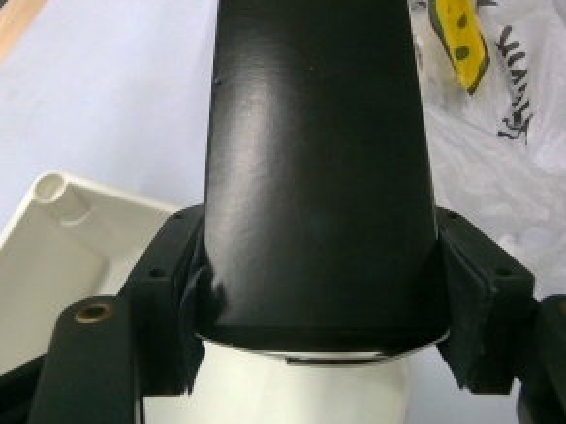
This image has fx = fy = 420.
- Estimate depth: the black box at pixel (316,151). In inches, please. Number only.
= 3.7
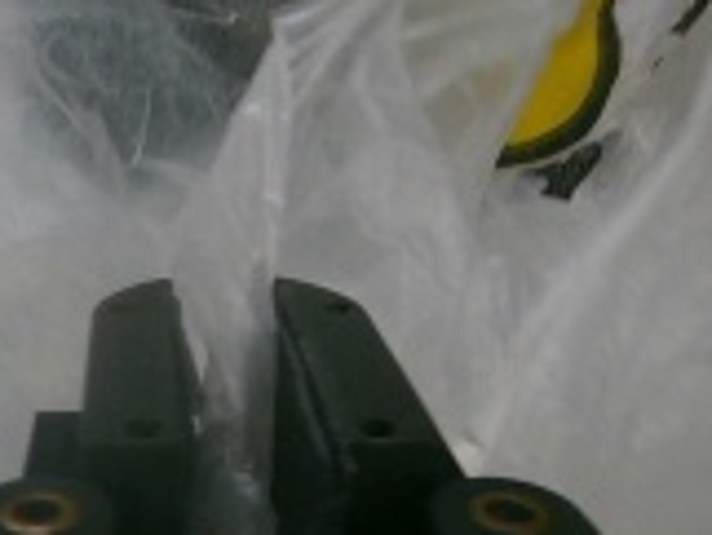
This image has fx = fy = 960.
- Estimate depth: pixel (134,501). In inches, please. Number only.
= 2.9
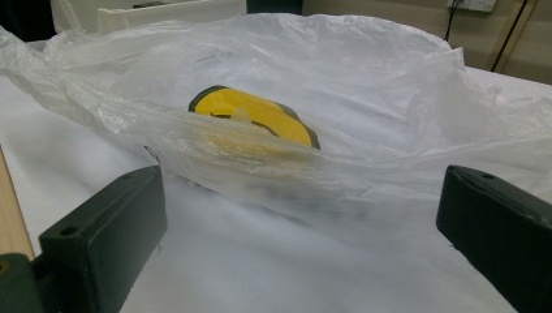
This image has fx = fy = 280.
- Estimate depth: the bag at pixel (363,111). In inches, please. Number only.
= 11.3
